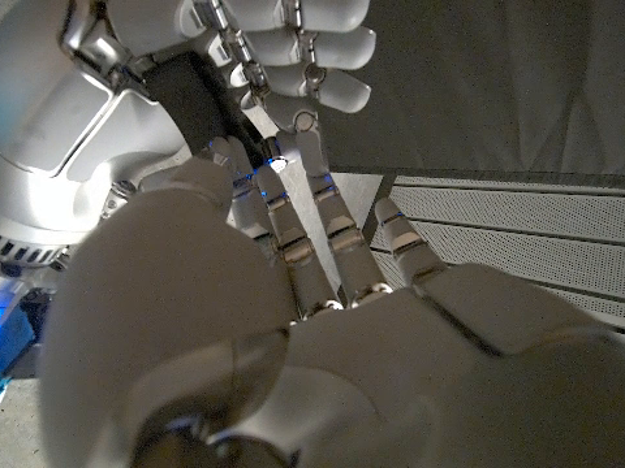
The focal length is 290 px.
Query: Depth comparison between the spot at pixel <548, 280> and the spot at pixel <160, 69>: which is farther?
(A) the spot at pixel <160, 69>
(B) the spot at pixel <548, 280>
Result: (B)
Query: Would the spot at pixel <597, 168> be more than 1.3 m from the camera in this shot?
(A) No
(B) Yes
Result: (A)
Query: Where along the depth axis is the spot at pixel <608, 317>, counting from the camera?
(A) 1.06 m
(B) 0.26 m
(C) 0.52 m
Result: (A)
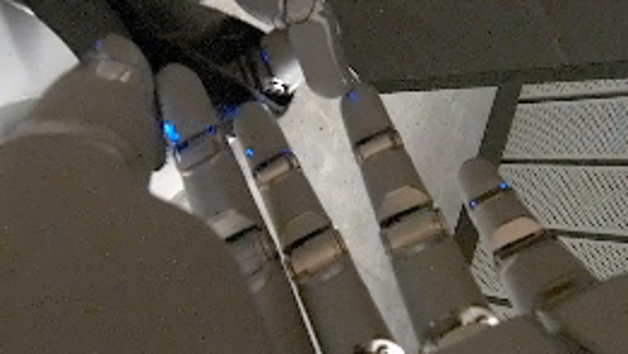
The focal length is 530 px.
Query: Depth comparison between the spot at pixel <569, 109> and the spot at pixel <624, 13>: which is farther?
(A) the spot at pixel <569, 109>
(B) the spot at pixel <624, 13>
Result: (A)
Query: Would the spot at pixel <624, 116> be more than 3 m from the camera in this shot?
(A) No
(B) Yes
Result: (A)
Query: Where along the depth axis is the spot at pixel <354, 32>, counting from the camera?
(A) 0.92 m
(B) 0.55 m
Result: (A)
